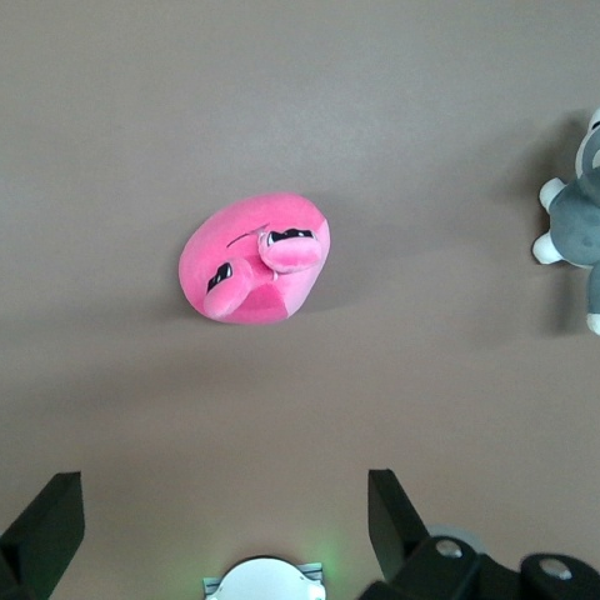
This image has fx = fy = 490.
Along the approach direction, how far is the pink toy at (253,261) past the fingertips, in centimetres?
About 32.5 centimetres.
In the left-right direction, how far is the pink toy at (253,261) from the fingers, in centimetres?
0.9 centimetres to the right to line up with the pink toy at (253,261).
